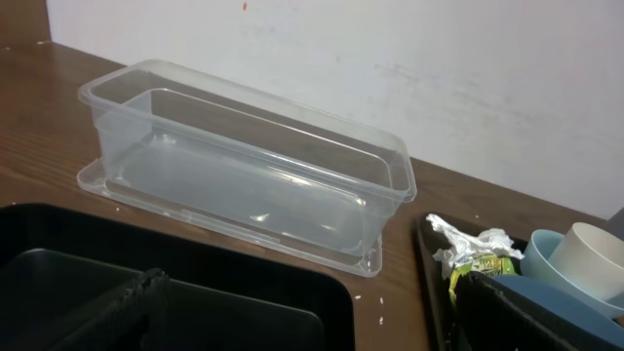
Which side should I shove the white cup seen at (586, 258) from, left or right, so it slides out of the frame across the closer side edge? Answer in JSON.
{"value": "left"}

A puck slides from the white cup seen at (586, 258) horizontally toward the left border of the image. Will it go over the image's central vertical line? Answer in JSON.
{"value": "yes"}

